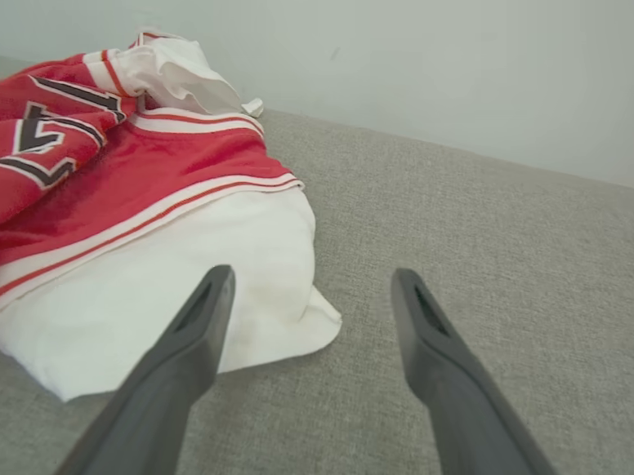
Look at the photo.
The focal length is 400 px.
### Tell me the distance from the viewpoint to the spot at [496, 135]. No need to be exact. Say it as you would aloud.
Forty-nine centimetres

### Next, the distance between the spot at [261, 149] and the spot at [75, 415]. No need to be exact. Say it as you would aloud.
Seventeen centimetres

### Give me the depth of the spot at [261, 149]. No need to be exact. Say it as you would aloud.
Twenty-five centimetres

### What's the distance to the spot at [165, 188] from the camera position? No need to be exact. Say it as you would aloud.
Twenty centimetres

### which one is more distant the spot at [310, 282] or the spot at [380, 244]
The spot at [380, 244]

